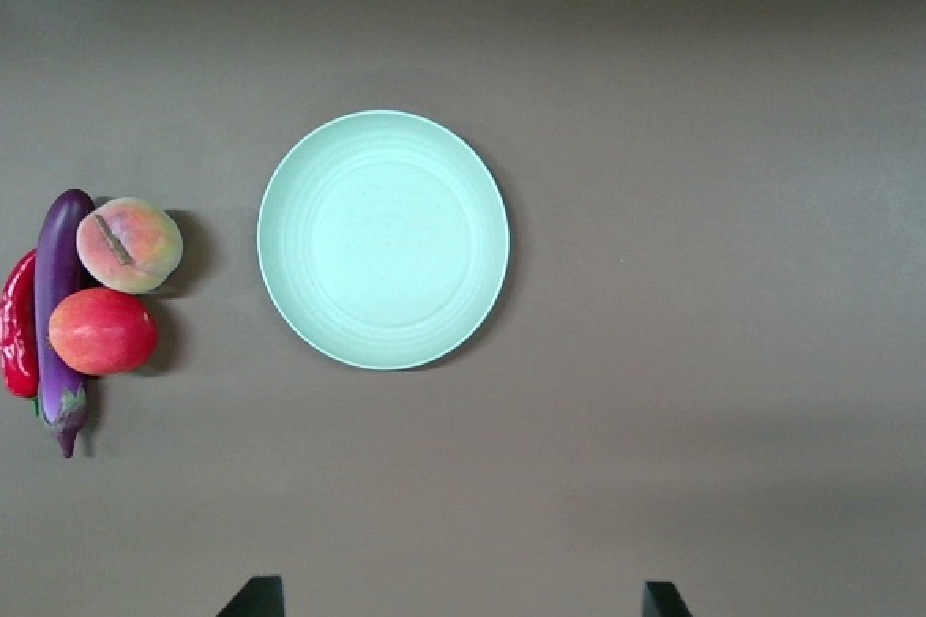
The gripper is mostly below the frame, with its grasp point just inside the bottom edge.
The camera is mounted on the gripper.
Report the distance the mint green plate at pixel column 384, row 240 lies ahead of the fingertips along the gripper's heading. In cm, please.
41.8 centimeters
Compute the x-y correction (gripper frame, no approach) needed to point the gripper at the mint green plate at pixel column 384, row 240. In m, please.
0.100 meters left / 0.132 meters up
